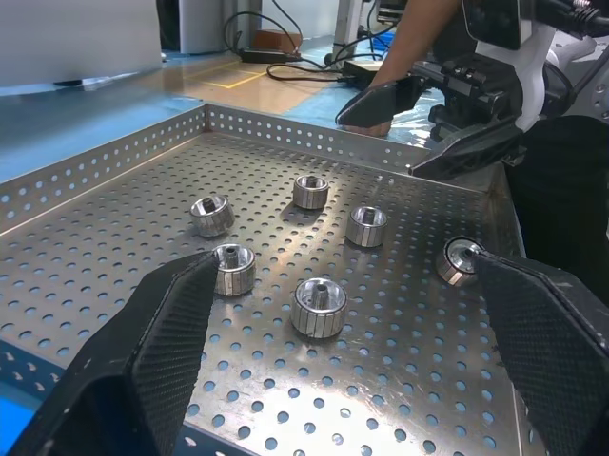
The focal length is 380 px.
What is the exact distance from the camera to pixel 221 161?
464mm

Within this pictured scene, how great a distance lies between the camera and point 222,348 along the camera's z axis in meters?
0.226

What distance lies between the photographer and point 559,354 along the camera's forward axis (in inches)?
2.67

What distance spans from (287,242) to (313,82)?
0.675 meters

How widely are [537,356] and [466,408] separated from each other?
158 mm

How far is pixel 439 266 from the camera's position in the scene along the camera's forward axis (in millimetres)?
307

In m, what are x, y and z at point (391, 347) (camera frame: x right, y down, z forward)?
(0.056, 0.075, 0.240)

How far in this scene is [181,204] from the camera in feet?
1.199

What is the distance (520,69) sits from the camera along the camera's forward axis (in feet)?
0.823

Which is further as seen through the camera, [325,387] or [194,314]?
[325,387]

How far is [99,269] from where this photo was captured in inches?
10.89

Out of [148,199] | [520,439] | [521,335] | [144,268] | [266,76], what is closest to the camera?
[521,335]

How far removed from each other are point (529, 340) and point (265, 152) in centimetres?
45.6

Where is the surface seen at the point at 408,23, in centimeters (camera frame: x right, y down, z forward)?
(16.4, -33.3, 58.0)

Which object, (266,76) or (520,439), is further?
(266,76)

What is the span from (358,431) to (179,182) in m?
0.315

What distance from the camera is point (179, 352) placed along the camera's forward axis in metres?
0.074

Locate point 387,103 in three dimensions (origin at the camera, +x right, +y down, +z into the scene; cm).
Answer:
(6.3, -9.9, 28.3)

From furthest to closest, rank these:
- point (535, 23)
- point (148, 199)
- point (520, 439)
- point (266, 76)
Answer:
point (266, 76)
point (148, 199)
point (535, 23)
point (520, 439)

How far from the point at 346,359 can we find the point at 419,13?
56.2cm

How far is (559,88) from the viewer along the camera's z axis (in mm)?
273

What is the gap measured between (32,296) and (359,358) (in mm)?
223
